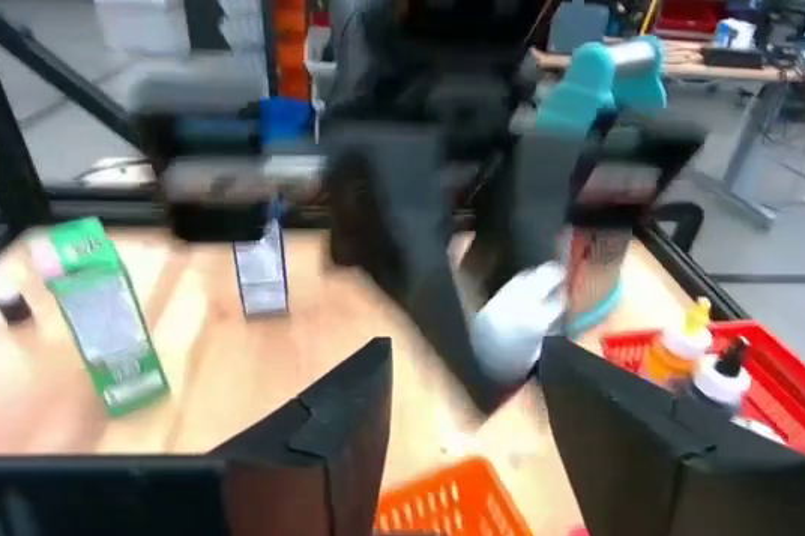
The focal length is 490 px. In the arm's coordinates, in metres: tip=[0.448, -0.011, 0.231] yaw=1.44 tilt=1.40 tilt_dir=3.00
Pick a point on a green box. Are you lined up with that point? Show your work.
Green box: at (77, 260)
Spot straight below the gripper: (460, 400)
Error right in the image ≈ -0.219 m
Error up in the image ≈ 0.177 m
Image right, in the arm's axes = (cos(yaw), sin(yaw)) = (cos(1.44), sin(1.44)) = (0.130, 0.991)
Image up, in the arm's axes = (-sin(yaw), cos(yaw)) = (-0.991, 0.130)
Move = error right × image right + error up × image up = -0.219 × (0.130, 0.991) + 0.177 × (-0.991, 0.130) = (-0.204, -0.194) m
Target = tip + move = (0.448, -0.011) + (-0.204, -0.194) = (0.244, -0.205) m
Length of the move = √((-0.204)² + (-0.194)²) = 0.282 m
Lined up (within 0.02 m)? 0.282 ≥ 0.02, so no
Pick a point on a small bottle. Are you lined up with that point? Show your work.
Small bottle: at (681, 346)
Spot straight below the gripper: (460, 400)
Error right in the image ≈ 0.170 m
Error up in the image ≈ 0.171 m
Image right, in the arm's axes = (cos(yaw), sin(yaw)) = (cos(1.44), sin(1.44)) = (0.130, 0.991)
Image up, in the arm's axes = (-sin(yaw), cos(yaw)) = (-0.991, 0.130)
Move = error right × image right + error up × image up = 0.170 × (0.130, 0.991) + 0.171 × (-0.991, 0.130) = (-0.147, 0.191) m
Target = tip + move = (0.448, -0.011) + (-0.147, 0.191) = (0.301, 0.180) m
Length of the move = √((-0.147)² + 0.191²) = 0.241 m
Lined up (within 0.02 m)? 0.241 ≥ 0.02, so no
